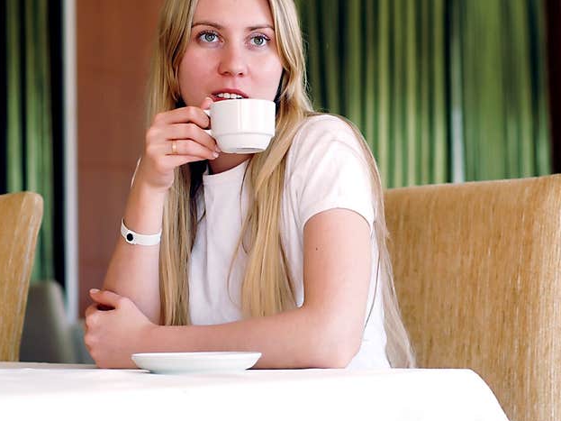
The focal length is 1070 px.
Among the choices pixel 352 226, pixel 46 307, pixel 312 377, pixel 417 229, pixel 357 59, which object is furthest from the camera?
pixel 357 59

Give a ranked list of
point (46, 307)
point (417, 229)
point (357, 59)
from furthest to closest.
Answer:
point (357, 59), point (46, 307), point (417, 229)

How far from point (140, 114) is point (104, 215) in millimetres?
468

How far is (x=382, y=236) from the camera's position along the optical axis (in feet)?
5.22

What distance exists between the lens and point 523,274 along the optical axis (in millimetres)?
1485

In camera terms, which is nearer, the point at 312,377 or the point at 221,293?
the point at 312,377

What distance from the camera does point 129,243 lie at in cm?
156

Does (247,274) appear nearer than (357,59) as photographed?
Yes

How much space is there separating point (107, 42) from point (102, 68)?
0.38 ft

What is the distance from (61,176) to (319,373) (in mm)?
3562

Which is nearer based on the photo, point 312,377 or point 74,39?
point 312,377

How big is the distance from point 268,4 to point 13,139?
2.82 metres

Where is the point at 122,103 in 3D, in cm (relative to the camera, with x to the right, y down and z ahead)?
(-67, -46, 457)

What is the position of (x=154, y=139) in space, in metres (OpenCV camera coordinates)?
(-0.17, -0.10, 1.47)

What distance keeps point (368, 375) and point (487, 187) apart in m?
0.64

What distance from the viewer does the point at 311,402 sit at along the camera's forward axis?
36.2 inches

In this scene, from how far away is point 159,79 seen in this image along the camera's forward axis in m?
1.76

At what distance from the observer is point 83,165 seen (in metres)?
4.46

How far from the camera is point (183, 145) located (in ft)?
4.70

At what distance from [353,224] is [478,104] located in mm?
4862

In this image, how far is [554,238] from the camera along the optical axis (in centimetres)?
146

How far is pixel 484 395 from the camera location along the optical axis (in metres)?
1.03

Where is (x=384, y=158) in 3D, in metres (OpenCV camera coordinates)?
(0.55, -0.28, 5.69)
